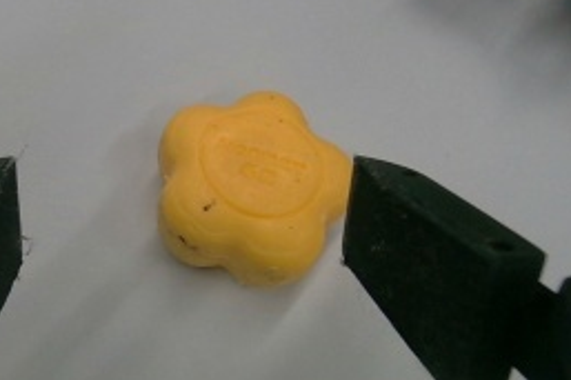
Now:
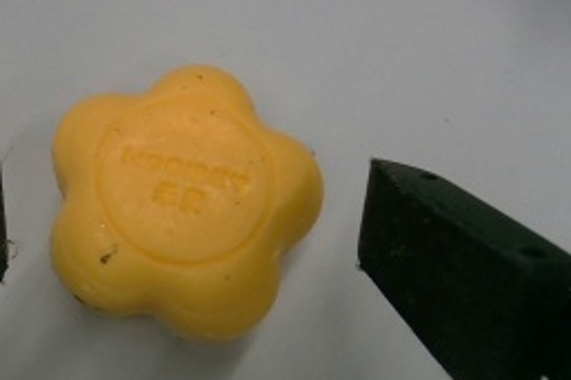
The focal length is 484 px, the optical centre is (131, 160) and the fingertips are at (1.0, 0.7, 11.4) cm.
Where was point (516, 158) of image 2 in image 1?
[502, 187]
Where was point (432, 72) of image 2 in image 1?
[437, 118]
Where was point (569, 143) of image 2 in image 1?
[544, 179]
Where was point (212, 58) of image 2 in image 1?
[275, 88]
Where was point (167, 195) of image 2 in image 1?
[249, 171]
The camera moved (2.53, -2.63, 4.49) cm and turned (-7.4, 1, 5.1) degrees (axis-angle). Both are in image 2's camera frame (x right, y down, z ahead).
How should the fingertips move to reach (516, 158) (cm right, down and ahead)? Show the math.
In image 1: (502, 187)
Lens distortion: small
Corrected for the turn = (502, 187) rotated by (7.4, -1, -5.1) degrees = (489, 92)
Parallax in y = 92 − 158 = -66 px
Pixels from centre = 92 − 160 = -68 px
Depth = (focal length × move down − pixels from centre × move ahead) / parallax = (484 × (-2.63) − (-68) × 4.49) / (-66) = (-1272.92 − (-305.32)) / (-66) = -967.6 / (-66) = 14.7 cm
Right of the camera ≈ 11.9 cm
Down from the camera ≈ 0.0 cm
From the fingertips = (right, down, depth) − fingertips = (11.9, 0.0, 14.7) − (1.0, 0.7, 11.4) = (10.9, -0.7, 3.3) cm
Would the fingertips close on that exact spot? no
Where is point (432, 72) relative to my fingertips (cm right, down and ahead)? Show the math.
In image 1: (437, 118)
Lens distortion: small
Corrected for the turn = (437, 118) rotated by (7.4, -1, -5.1) degrees = (425, 28)
Parallax in y = 28 − 72 = -44 px
Pixels from centre = 28 − 160 = -132 px
Depth = (focal length × move down − pixels from centre × move ahead) / parallax = (484 × (-2.63) − (-132) × 4.49) / (-44) = (-1272.92 − (-592.68)) / (-44) = -680.24 / (-44) = 15.5 cm
Right of the camera = (x − centre x) × depth / focal length = (432 − 131) × 15.5 / 484 = 9.6 cm
Down from the camera = (y − centre y) × depth / focal length = (72 − 160) × 15.5 / 484 = -2.8 cm
From the fingertips = (right, down, depth) − fingertips = (9.6, -2.8, 15.5) − (1.0, 0.7, 11.4) = (8.6, -3.5, 4.1) cm
Would the fingertips close on that exact spot? no
